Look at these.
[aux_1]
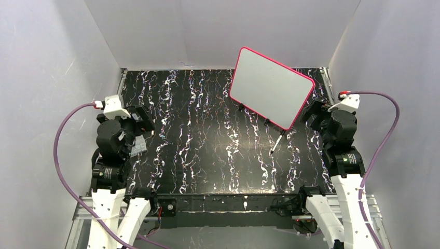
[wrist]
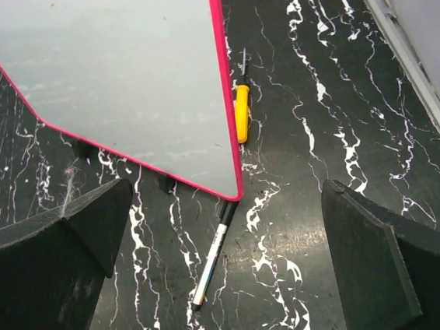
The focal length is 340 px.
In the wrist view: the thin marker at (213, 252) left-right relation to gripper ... left
